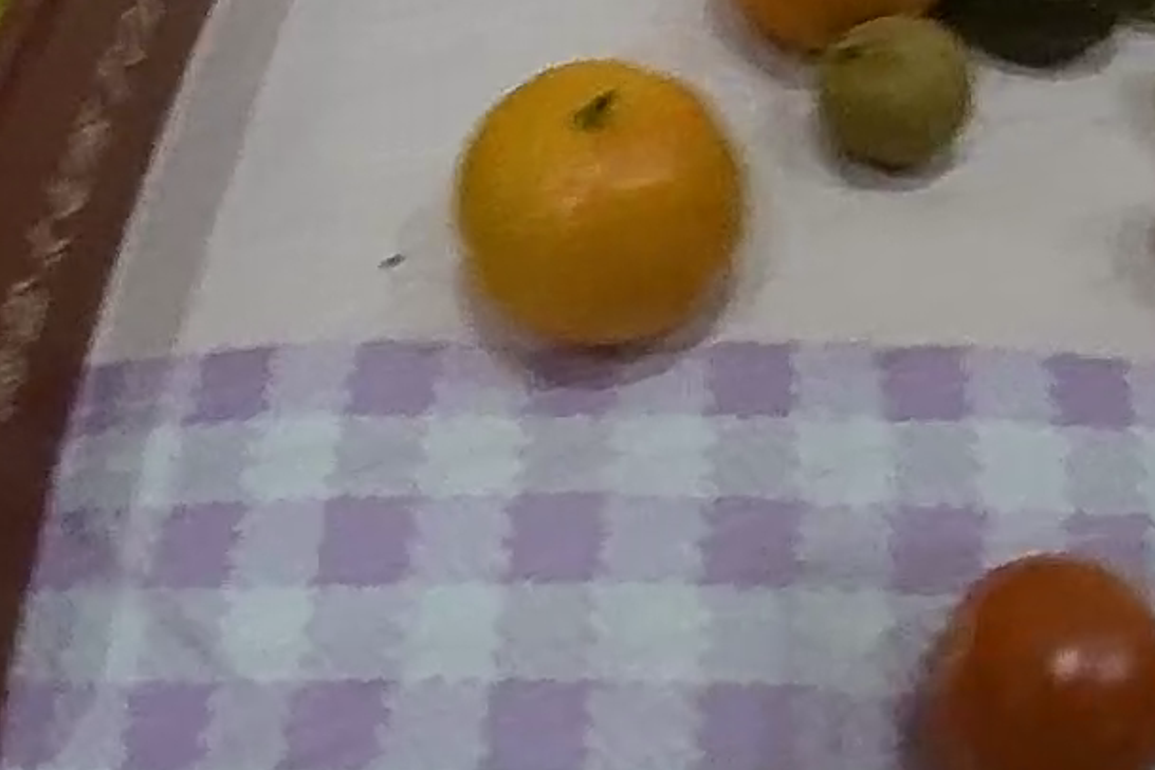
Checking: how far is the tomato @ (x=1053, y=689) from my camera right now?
Looks like 0.123 meters.

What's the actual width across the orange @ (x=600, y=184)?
About 0.039 meters, judging by the image.

